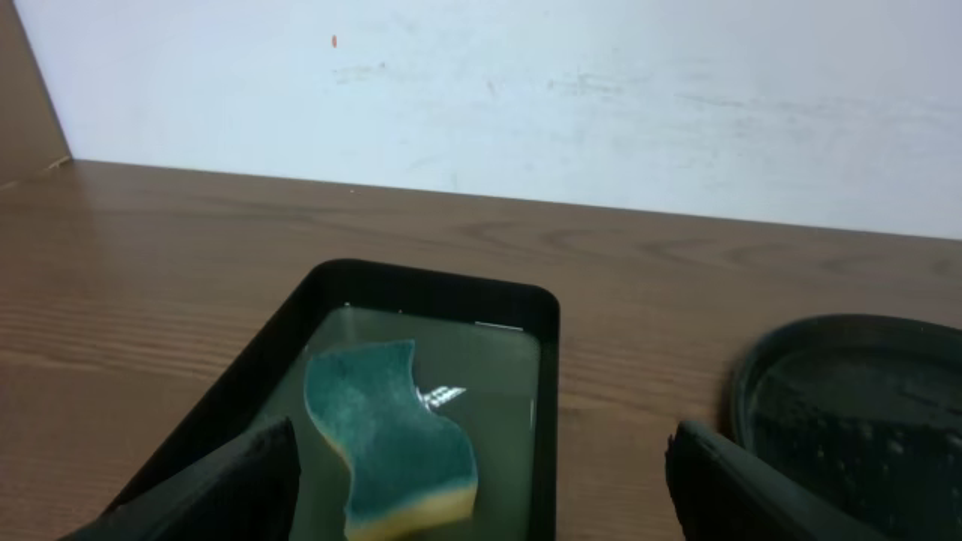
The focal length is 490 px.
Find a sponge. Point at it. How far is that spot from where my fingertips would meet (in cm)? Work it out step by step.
Where the fingertips would meet: at (479, 444), depth: about 9.5 cm
Sponge: at (402, 445), depth: about 25.0 cm
Forward = object depth - fingertip depth = 25.0 - 9.5 = 15.5 cm
Right of the fingertips: about -4.1 cm
Down from the fingertips: about 5.6 cm
Straight-line distance = sqrt(forward^2 + right^2 + down^2) = sqrt(15.5^2 + (-4.1)^2 + 5.6^2) = 17.0 cm
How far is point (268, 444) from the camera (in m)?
0.08
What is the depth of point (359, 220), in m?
0.53
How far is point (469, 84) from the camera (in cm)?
53.7
